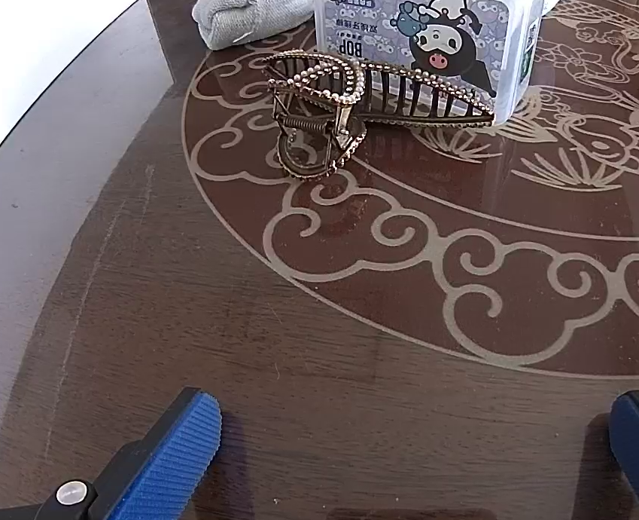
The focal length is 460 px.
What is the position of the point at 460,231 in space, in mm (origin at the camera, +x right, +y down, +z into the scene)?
(44, -9, 141)

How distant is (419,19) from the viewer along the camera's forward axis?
0.482 ft

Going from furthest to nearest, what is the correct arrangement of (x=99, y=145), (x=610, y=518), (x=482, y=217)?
(x=99, y=145) > (x=482, y=217) > (x=610, y=518)

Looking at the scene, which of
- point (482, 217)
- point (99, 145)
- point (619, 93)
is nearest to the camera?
point (482, 217)

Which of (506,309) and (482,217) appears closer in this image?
(506,309)

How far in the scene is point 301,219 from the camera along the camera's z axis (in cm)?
15.4

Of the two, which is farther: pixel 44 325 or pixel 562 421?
pixel 44 325

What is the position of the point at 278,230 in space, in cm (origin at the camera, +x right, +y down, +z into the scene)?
(-1.4, -0.9, 15.3)

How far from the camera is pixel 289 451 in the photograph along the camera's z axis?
0.111m

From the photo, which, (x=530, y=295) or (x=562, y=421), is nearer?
(x=562, y=421)

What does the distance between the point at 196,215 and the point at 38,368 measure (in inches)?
3.16

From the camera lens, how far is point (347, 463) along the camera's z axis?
106 mm

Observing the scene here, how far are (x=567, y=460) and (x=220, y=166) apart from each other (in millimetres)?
155

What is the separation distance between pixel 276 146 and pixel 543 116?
110mm

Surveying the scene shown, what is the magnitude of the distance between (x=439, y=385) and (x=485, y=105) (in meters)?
0.103

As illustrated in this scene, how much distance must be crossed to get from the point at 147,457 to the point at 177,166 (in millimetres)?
127

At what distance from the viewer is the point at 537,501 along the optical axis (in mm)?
91

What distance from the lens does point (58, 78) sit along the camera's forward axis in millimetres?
270

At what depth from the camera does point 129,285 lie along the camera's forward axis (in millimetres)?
151

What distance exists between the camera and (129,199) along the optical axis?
0.176 m

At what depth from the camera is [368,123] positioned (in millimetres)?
178

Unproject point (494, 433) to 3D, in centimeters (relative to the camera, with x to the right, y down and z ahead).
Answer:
(4.2, 4.4, 10.4)

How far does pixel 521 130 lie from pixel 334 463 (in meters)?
0.139
